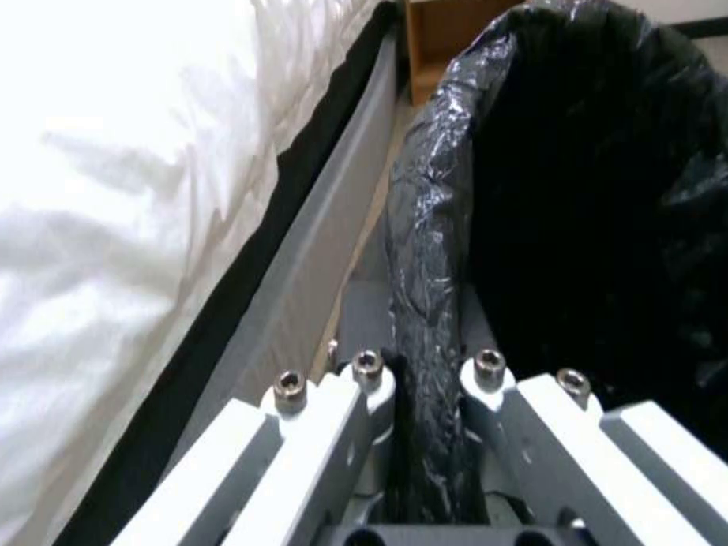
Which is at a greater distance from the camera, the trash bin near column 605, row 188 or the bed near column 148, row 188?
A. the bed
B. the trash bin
A. the bed
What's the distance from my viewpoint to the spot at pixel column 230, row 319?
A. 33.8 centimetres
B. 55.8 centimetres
B. 55.8 centimetres
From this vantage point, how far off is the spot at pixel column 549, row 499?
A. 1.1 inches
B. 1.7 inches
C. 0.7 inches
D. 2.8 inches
D. 2.8 inches
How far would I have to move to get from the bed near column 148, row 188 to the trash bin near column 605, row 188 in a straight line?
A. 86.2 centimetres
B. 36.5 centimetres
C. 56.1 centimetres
B. 36.5 centimetres
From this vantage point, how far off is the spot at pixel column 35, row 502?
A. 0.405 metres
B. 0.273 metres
B. 0.273 metres
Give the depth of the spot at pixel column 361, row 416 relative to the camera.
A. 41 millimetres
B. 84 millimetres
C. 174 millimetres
B. 84 millimetres
